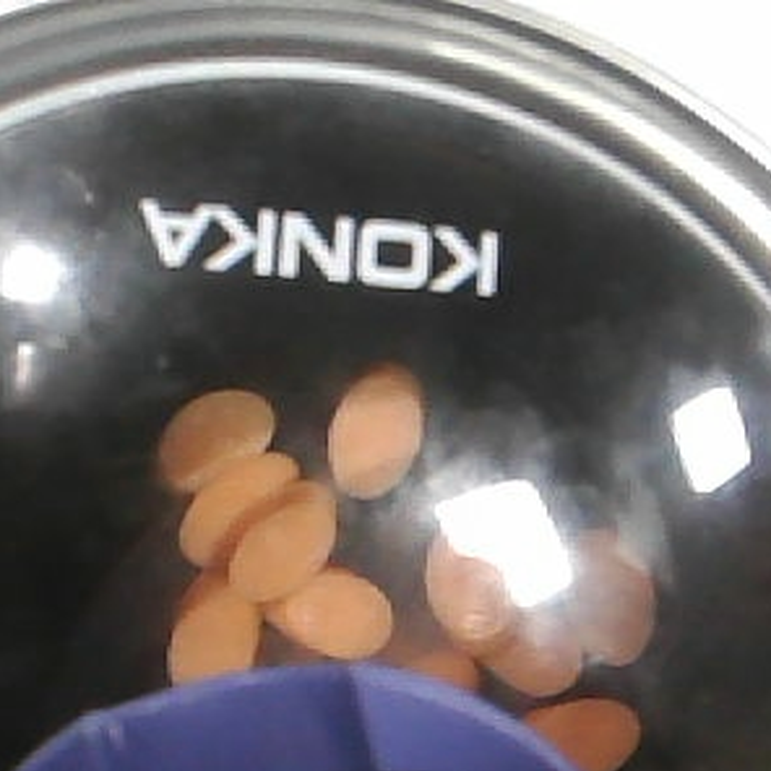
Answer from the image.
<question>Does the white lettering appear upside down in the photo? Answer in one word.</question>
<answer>Yes</answer>
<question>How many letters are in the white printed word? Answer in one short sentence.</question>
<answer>There are five letters in the word.</answer>
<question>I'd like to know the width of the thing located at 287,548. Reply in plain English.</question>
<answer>Side to side, the width of the thing located at 287,548 is about 14 mm.</answer>
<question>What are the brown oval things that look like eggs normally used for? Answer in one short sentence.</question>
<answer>They are normally eaten as food.</answer>
